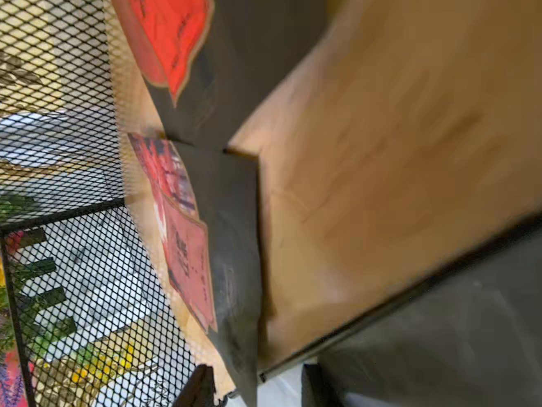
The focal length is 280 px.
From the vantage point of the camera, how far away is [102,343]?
329mm

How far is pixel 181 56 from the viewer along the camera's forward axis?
7.3 centimetres

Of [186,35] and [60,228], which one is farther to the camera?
[60,228]

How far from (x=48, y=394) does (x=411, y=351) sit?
586 millimetres

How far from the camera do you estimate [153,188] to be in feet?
0.420

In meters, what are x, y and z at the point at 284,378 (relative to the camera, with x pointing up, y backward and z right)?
(-0.068, -0.112, 0.005)

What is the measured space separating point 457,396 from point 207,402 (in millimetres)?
74

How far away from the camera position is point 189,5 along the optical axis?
6.3cm

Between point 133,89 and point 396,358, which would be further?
point 133,89

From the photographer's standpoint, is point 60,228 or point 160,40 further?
point 60,228

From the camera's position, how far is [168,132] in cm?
9.8

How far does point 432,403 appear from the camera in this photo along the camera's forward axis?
0.200 feet

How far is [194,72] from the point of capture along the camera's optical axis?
2.83 inches

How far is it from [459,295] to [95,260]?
1.326 ft

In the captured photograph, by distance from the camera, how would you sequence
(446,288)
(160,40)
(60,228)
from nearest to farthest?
1. (446,288)
2. (160,40)
3. (60,228)

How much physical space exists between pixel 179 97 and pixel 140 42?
25 millimetres

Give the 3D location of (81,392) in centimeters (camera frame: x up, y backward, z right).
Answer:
(-29.7, -42.7, -32.0)

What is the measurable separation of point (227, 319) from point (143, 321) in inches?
12.66

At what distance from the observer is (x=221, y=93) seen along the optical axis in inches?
2.67

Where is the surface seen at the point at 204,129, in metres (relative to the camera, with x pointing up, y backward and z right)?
(0.020, -0.080, -0.019)

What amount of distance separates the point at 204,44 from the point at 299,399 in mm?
117

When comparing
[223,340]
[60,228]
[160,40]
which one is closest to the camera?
[160,40]

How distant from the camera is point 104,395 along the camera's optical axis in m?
0.435
